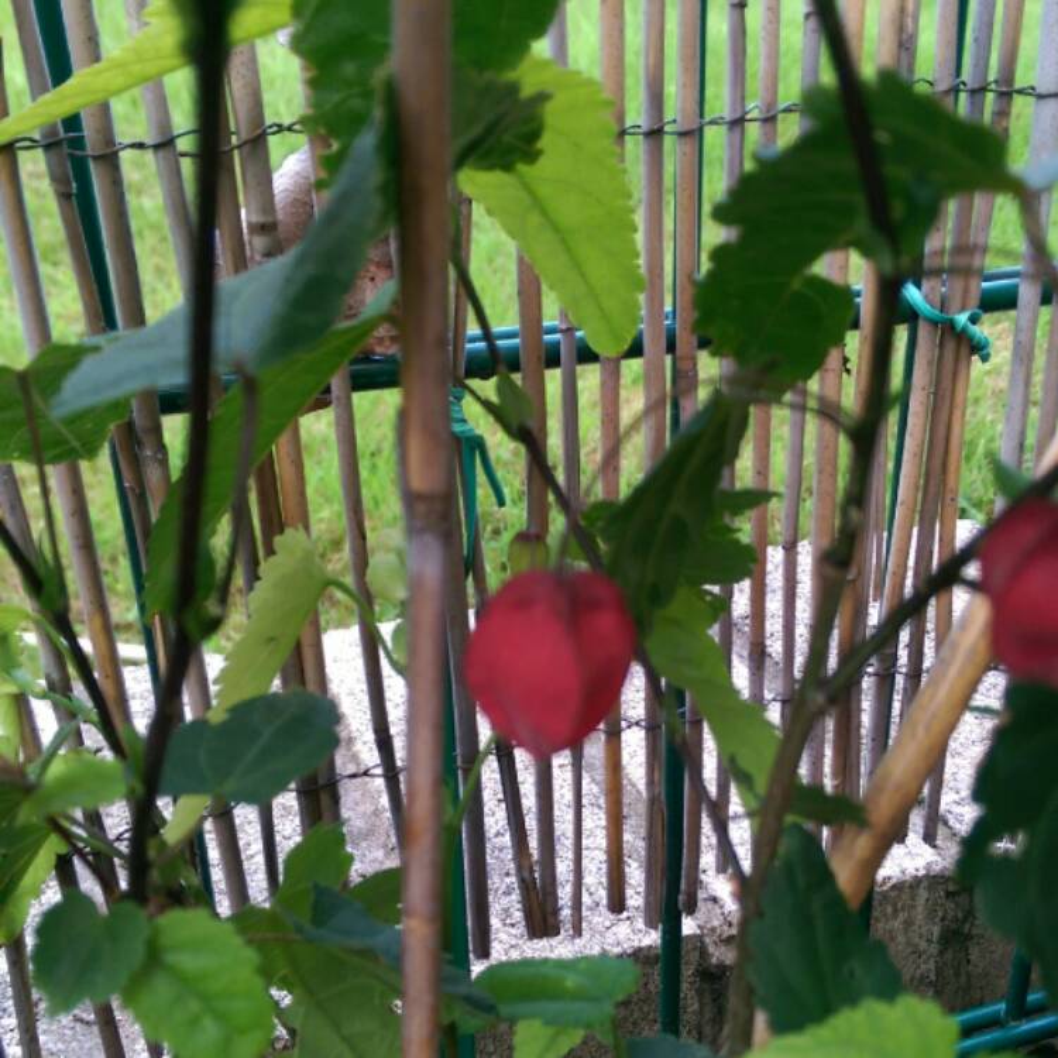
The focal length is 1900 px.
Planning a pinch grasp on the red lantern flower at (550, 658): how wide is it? 36 millimeters
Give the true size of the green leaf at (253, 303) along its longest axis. 81 millimeters
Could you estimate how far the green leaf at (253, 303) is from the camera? 428 millimeters
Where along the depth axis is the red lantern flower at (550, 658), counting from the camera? 433 millimeters
